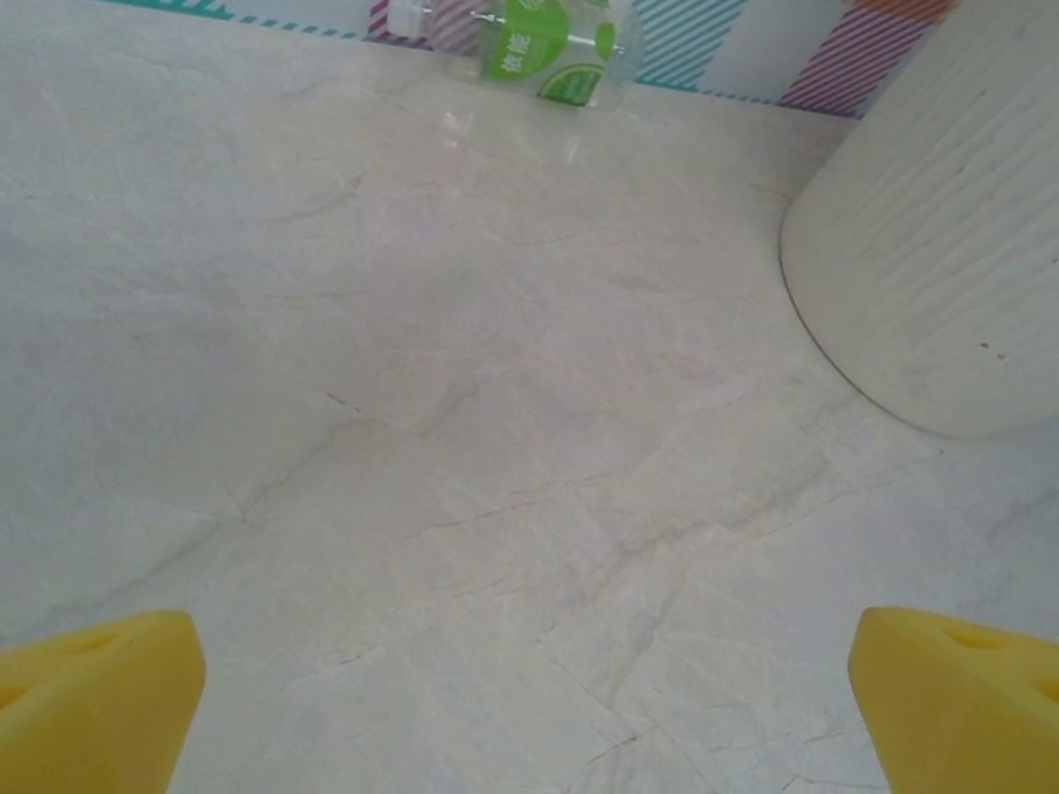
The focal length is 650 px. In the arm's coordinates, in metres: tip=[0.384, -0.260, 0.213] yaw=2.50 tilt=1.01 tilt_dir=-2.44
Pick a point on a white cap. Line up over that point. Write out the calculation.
White cap: pixel (399, 23)
Spot straight below the gripper: (355, 722)
Error right in the image ~ -0.023 m, after correcting for the viewing angle (in raw pixels, the point is right of the landing spot)
Error up in the image ~ 0.382 m
Image right, in the arm's axes = (cos(yaw), sin(yaw)) = (cos(2.50), sin(2.50)) = (-0.801, 0.598)
Image up, in the arm's axes = (-sin(yaw), cos(yaw)) = (-0.598, -0.801)
Move = error right * image right + error up * image up = -0.023 * (-0.801, 0.598) + 0.382 * (-0.598, -0.801) = (-0.210, -0.320) m
New position = tip + move = (0.384, -0.260) + (-0.210, -0.320) = (0.174, -0.580) m
Length of the move = sqrt((-0.210)**2 + (-0.320)**2) = 0.383 m
Already lined up (within 0.02 m)? 0.383 >= 0.02, so no
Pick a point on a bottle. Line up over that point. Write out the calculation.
Bottle: pixel (560, 50)
Spot straight below the gripper: (355, 722)
Error right in the image ~ 0.074 m
Error up in the image ~ 0.372 m
Image right, in the arm's axes = (cos(yaw), sin(yaw)) = (cos(2.50), sin(2.50)) = (-0.801, 0.598)
Image up, in the arm's axes = (-sin(yaw), cos(yaw)) = (-0.598, -0.801)
Move = error right * image right + error up * image up = 0.074 * (-0.801, 0.598) + 0.372 * (-0.598, -0.801) = (-0.282, -0.254) m
New position = tip + move = (0.384, -0.260) + (-0.282, -0.254) = (0.102, -0.514) m
Length of the move = sqrt((-0.282)**2 + (-0.254)**2) = 0.380 m
Already lined up (within 0.02 m)? 0.380 >= 0.02, so no
